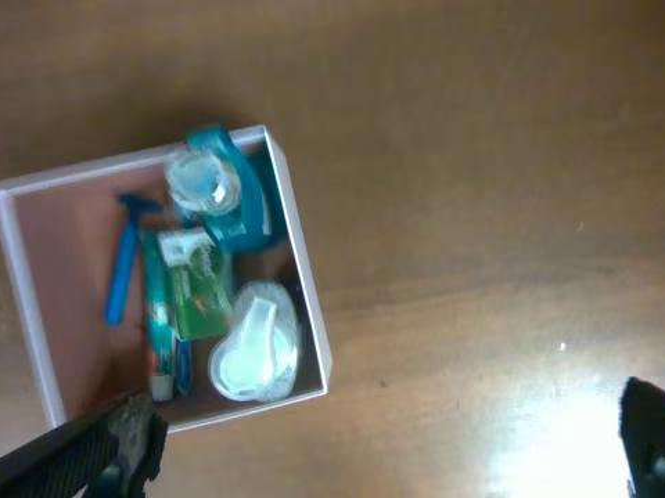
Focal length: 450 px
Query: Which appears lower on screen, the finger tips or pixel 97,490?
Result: Pixel 97,490
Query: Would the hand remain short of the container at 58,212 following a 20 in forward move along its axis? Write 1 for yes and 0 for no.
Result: 0
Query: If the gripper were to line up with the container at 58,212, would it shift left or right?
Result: Left
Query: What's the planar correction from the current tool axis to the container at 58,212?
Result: 10.1 in left; 2.1 in down
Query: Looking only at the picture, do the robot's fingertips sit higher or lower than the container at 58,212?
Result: Lower
